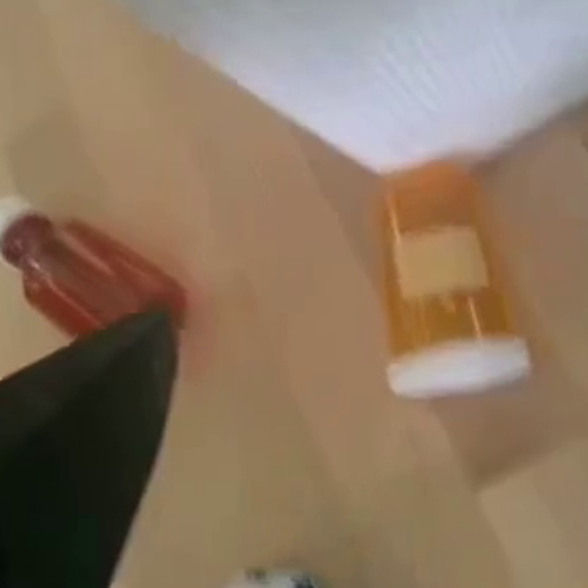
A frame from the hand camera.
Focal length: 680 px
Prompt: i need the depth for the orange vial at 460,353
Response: 20.1 centimeters, roughly.

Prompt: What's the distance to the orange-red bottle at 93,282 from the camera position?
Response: Close to 27.2 centimeters.

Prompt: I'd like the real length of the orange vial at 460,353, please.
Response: I'd say 7.7 centimeters.

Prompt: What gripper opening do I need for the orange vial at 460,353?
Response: roughly 3.6 centimeters

